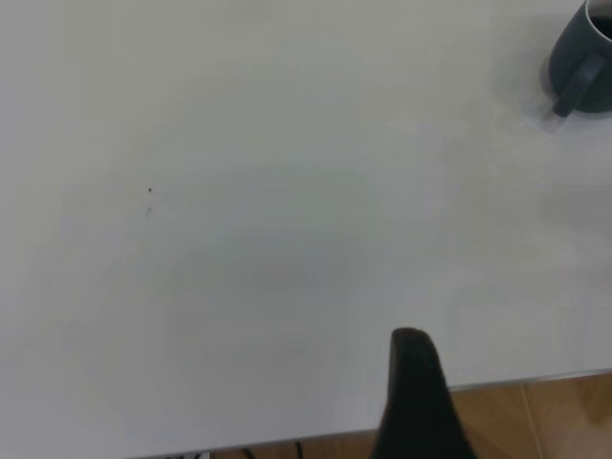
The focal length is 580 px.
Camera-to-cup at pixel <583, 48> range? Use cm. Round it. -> 52 centimeters.
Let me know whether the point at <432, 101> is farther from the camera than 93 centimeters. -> No
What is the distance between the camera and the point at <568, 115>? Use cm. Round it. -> 57 centimeters or so.
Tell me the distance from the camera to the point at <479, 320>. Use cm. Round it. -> Roughly 49 centimeters from the viewpoint.
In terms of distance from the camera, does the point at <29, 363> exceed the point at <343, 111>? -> No
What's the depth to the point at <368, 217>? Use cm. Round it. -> 53 centimeters, roughly.
